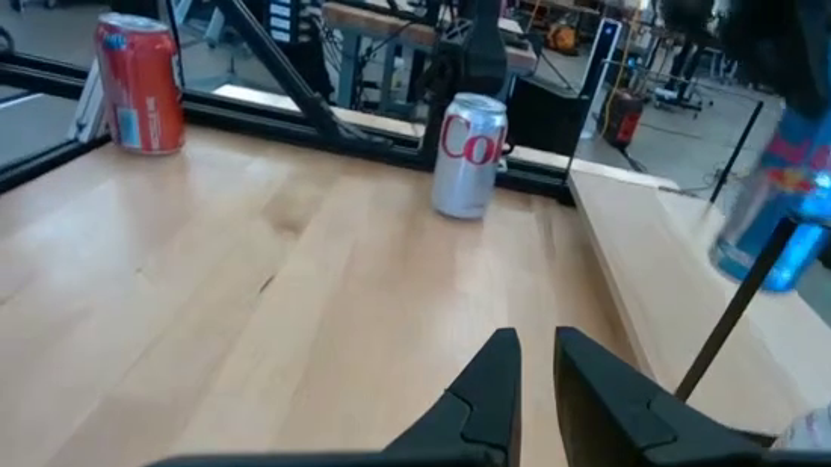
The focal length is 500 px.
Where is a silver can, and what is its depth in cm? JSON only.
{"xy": [472, 151], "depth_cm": 49.9}
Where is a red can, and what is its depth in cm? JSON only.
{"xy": [136, 46], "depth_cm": 45.1}
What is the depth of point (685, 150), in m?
4.21
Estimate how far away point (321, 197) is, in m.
0.52
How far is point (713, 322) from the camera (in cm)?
38.9
